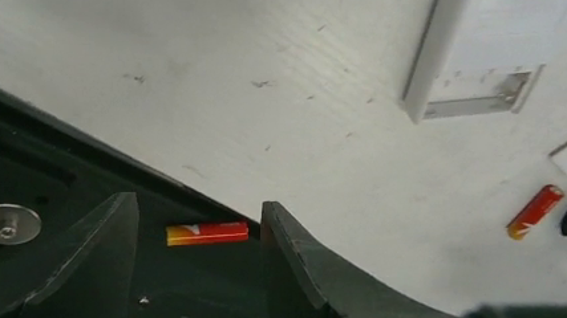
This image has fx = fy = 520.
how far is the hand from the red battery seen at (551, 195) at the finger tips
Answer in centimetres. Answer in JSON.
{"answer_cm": 25.9}
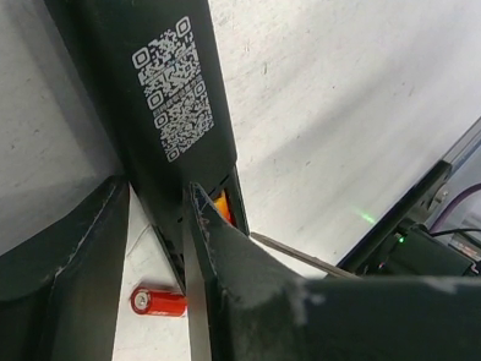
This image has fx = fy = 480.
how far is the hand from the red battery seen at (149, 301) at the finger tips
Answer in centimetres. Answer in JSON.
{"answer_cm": 5.8}
